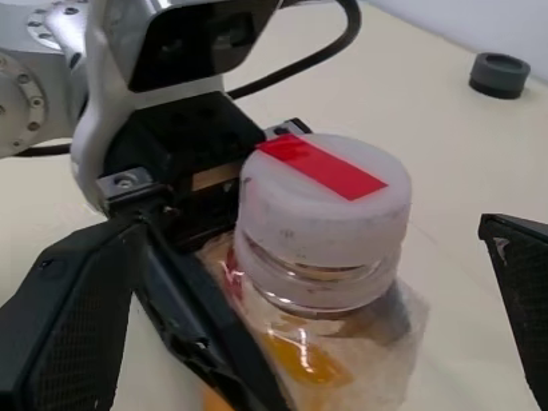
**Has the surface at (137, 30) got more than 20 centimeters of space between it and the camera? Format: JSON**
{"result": false}

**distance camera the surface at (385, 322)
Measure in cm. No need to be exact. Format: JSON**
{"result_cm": 14}

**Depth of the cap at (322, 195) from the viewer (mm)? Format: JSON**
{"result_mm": 115}

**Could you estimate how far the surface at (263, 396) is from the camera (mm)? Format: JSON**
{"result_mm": 129}

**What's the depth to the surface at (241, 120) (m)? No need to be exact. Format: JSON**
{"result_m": 0.18}

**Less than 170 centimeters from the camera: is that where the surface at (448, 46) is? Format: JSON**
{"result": true}

